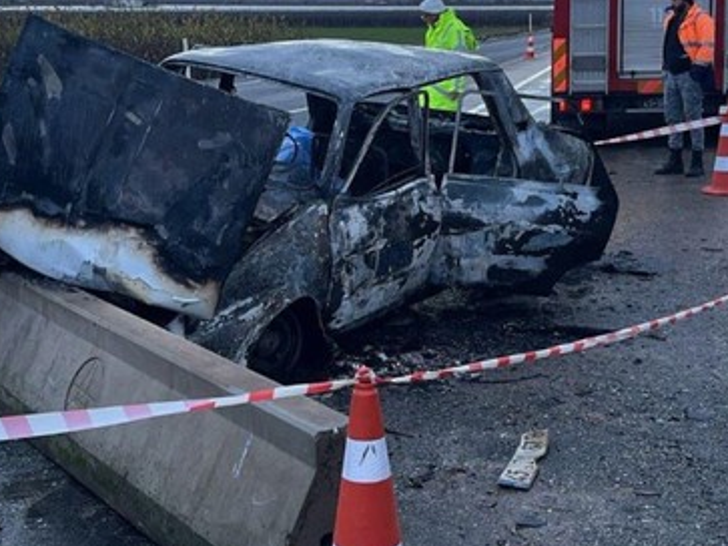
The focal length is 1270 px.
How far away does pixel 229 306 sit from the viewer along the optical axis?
5363 mm

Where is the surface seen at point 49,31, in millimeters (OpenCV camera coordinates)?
(-1385, -1063, 5562)

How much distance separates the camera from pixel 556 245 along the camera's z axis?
23.8 ft

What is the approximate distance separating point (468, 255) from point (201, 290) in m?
2.16

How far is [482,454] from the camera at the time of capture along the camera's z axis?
5179 mm

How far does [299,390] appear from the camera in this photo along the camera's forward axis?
4057 millimetres

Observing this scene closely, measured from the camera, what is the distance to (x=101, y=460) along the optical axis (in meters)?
4.61

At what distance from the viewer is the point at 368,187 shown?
696 centimetres

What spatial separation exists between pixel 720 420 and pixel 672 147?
26.3 feet

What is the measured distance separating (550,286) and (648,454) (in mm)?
2311

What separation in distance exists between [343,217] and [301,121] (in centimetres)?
996

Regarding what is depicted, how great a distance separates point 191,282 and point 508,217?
95.3 inches

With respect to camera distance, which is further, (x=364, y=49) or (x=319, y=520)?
(x=364, y=49)

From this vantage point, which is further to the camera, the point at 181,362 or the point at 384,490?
the point at 181,362

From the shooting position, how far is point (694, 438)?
535 cm

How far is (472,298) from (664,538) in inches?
137

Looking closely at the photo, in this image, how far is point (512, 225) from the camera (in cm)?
706

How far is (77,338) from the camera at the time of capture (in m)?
5.09

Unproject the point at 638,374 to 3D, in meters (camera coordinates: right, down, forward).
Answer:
(1.35, 0.50, 6.24)

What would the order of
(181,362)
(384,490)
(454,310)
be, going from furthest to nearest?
(454,310), (181,362), (384,490)

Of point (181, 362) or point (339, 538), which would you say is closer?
point (339, 538)

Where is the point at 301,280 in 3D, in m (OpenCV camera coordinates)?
(-0.28, 0.03, 5.68)

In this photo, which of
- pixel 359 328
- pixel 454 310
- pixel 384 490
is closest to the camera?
pixel 384 490
